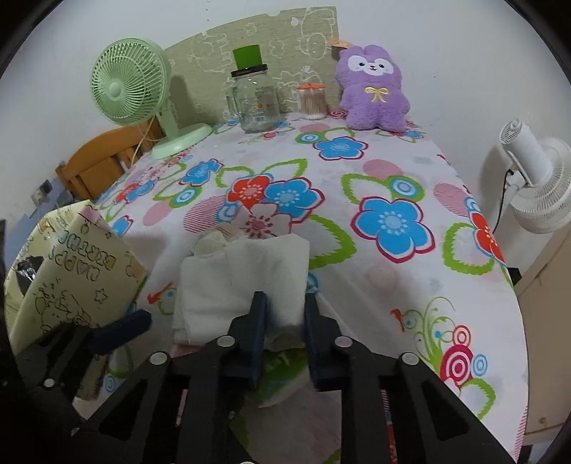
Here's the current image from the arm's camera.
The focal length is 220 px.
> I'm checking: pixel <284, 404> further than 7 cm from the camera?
Yes
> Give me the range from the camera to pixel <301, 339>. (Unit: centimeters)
10.7 cm
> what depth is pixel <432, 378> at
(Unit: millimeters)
52 mm
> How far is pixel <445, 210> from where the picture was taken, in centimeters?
18.7 cm
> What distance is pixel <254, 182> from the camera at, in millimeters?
270 mm
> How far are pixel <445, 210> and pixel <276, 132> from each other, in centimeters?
33.4 cm
